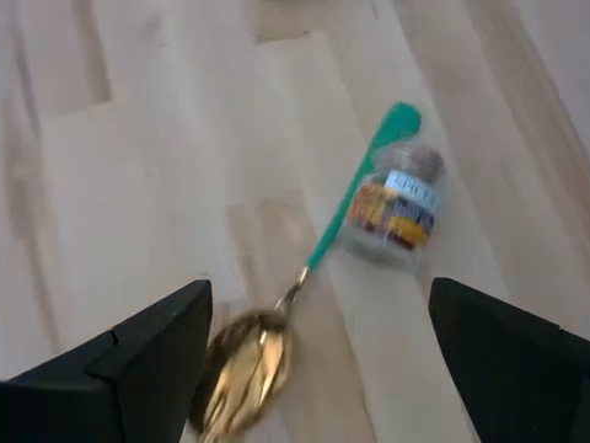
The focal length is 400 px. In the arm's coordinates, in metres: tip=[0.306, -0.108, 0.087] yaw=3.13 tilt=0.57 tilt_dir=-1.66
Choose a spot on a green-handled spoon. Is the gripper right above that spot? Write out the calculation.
Green-handled spoon: pixel (318, 252)
Where the gripper would land: (298, 303)
Offset right in the picture ≈ 0.011 m
Offset up in the picture ≈ 0.027 m
Picture right, in the arm's axes = (cos(yaw), sin(yaw)) = (cos(3.13), sin(3.13)) = (-1.000, 0.012)
Picture up, in the arm's axes = (-sin(yaw), cos(yaw)) = (-0.012, -1.000)
Move = offset right × picture right + offset up × picture up = 0.011 × (-1.000, 0.012) + 0.027 × (-0.012, -1.000) = (-0.011, -0.027) m
New position = tip + move = (0.306, -0.108) + (-0.011, -0.027) = (0.295, -0.135) m
Distance to move = √((-0.011)² + (-0.027)²) = 0.029 m
Lined up (within 0.02 m)? 0.029 ≥ 0.02, so no
